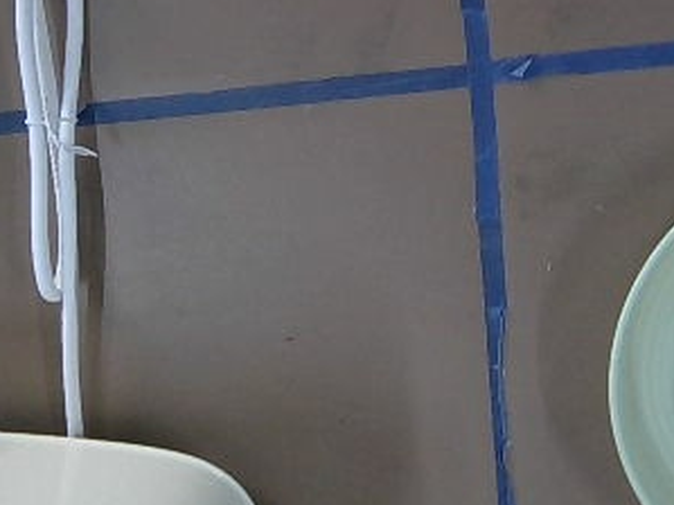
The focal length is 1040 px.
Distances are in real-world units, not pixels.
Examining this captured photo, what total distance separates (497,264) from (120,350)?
17.6 cm

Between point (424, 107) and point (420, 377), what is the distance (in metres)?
0.121

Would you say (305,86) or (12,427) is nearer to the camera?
(305,86)

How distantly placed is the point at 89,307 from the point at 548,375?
209 mm

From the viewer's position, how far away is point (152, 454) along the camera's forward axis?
457mm

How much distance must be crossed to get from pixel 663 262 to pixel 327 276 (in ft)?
0.469

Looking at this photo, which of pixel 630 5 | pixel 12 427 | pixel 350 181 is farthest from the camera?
pixel 12 427

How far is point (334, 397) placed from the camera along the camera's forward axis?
0.476m

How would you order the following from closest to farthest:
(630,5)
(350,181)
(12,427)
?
1. (630,5)
2. (350,181)
3. (12,427)

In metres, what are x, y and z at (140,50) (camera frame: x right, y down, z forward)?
(-0.086, -0.089, 0.453)

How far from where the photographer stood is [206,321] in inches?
18.70

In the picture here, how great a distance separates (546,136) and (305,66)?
107mm

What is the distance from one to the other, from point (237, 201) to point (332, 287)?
57 millimetres

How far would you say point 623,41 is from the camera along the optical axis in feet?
1.413

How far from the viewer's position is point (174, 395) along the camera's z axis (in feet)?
1.586

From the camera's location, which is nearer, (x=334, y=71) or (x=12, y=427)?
(x=334, y=71)

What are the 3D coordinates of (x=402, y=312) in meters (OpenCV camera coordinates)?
(0.029, 0.026, 0.464)

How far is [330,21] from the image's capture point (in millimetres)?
441

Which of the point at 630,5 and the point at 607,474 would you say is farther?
the point at 607,474

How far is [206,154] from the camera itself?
459 millimetres

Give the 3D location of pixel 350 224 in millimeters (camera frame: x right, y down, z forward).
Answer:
(6, -13, 459)

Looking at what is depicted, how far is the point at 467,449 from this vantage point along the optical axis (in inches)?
18.67

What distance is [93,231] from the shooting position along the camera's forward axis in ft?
1.548
